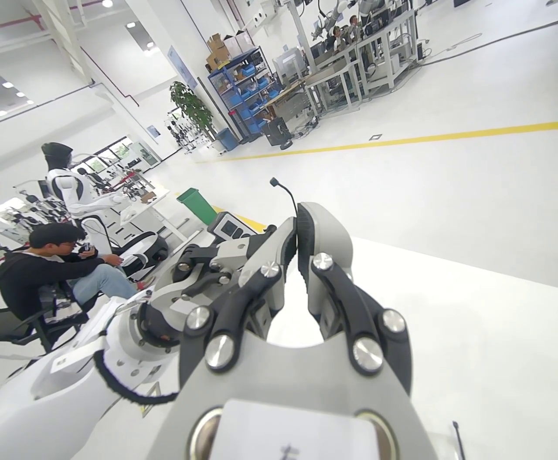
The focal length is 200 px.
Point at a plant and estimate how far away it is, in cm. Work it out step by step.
Position in the image: (183, 96)
Edge pixels: (187, 117), (202, 102)
Apparent span = √((202 - 187)² + (117 - 102)²) = 21 px
Physical span ≈ 54.0 cm
Depth = focal length · physical span / apparent span = 200 · 54.0 / 21 = 514.3 cm
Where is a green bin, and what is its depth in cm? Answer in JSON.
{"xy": [190, 198], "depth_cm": 235.6}
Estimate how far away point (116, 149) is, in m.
5.383
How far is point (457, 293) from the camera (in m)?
0.330
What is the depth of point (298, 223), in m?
0.120
